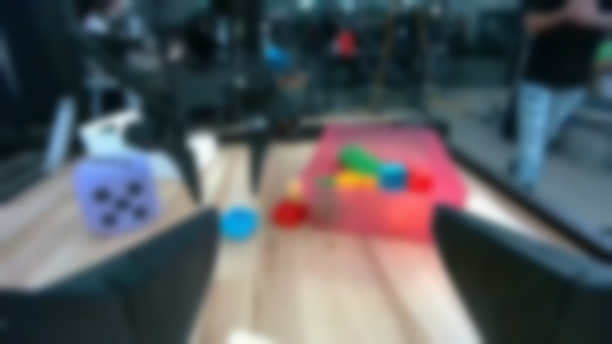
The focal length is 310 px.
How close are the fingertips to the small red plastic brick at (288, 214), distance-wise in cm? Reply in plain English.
approx 27.8 centimeters
